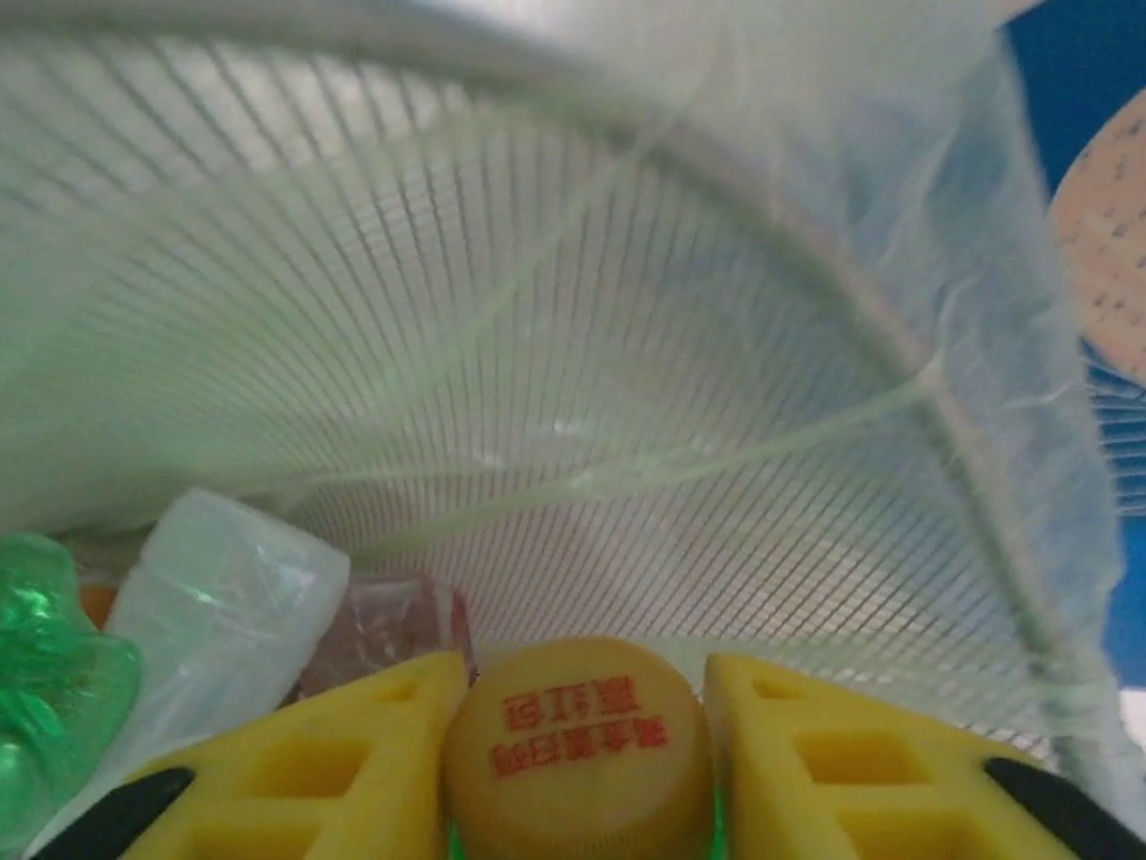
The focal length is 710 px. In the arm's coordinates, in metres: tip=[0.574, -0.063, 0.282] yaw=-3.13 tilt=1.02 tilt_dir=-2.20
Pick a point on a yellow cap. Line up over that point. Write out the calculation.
Yellow cap: at (579, 756)
Going straight down, the gripper lands at: (585, 691)
Gap right in the image ≈ -0.016 m
Gap up in the image ≈ -0.006 m
Image right, in the arm's axes = (cos(yaw), sin(yaw)) = (cos(-3.13), sin(-3.13)) = (-1.000, -0.012)
Image up, in the arm's axes = (-sin(yaw), cos(yaw)) = (0.012, -1.000)
Move = gap right · image right + gap up · image up = -0.016 · (-1.000, -0.012) + (-0.006) · (0.012, -1.000) = (0.016, 0.006) m
Goal = tip + move = (0.574, -0.063) + (0.016, 0.006) = (0.590, -0.057) m
Distance to move = √(0.016² + 0.006²) = 0.017 m
Lined up to begin with (within 0.02 m)? 0.017 < 0.02, so yes
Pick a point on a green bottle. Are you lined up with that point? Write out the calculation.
Green bottle: at (68, 679)
Going straight down, the gripper lands at: (585, 691)
Gap right in the image ≈ -0.044 m
Gap up in the image ≈ 0.001 m
Image right, in the arm's axes = (cos(yaw), sin(yaw)) = (cos(-3.13), sin(-3.13)) = (-1.000, -0.012)
Image up, in the arm's axes = (-sin(yaw), cos(yaw)) = (0.012, -1.000)
Move = gap right · image right + gap up · image up = -0.044 · (-1.000, -0.012) + 0.001 · (0.012, -1.000) = (0.044, 0.000) m
Goal = tip + move = (0.574, -0.063) + (0.044, 0.000) = (0.618, -0.063) m
Distance to move = √(0.044² + 0.000²) = 0.044 m
Lined up (within 0.02 m)? 0.044 ≥ 0.02, so no
